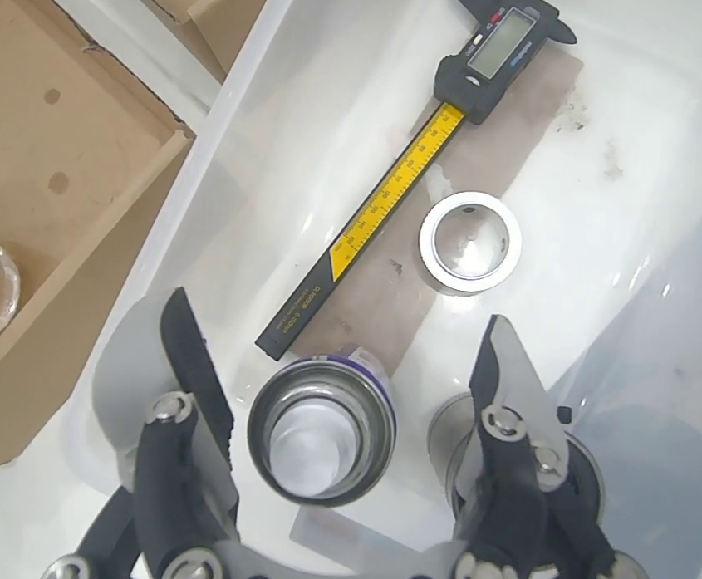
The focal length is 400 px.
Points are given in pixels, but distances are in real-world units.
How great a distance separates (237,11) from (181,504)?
193 millimetres

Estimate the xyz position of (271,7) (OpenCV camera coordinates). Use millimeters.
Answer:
(-26, -92, 131)

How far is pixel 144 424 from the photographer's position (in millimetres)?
85

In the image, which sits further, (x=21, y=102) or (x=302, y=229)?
(x=21, y=102)

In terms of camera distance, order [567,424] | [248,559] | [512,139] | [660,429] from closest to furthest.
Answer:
[248,559]
[660,429]
[567,424]
[512,139]

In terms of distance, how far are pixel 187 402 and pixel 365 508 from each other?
0.475ft

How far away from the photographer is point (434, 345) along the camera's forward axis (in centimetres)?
20.5

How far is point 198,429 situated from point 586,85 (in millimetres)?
250

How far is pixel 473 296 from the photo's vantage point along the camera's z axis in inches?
8.13

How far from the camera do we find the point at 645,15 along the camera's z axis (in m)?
0.22

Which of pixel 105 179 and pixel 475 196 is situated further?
pixel 105 179

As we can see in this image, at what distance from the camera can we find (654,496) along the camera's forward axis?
132 mm

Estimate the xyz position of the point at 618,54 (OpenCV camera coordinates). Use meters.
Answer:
(0.145, -0.128, 0.218)

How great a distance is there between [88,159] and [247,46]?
160mm

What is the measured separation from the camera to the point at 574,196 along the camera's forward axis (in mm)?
209

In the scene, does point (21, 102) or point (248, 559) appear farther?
point (21, 102)

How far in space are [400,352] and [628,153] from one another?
6.24 inches

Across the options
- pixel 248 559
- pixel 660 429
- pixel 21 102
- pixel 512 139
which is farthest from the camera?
pixel 21 102

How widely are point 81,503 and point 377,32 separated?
0.31 metres

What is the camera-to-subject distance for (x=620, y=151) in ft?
0.69

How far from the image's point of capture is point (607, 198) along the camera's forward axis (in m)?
0.21

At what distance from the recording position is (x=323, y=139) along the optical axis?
0.22 metres

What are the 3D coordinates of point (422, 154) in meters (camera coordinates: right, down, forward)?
(0.037, -0.069, 0.208)
